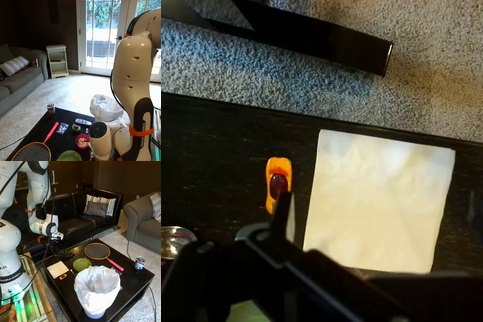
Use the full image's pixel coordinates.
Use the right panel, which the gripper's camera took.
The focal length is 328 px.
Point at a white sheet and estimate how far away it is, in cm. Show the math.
Pixel: (382, 197)
Opposite edges: (311, 194), (442, 214)
Apparent span = sqrt((442 - 311)^2 + (214 - 194)^2) = 133 px
Actual span: about 16.5 cm
Distance = focal length * actual span / apparent span = 328 * 16.5 / 133 = 40.7 cm
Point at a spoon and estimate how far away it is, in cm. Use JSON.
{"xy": [166, 242], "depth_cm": 39.4}
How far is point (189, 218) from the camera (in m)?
0.406
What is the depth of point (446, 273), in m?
0.418
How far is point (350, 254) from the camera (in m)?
0.414
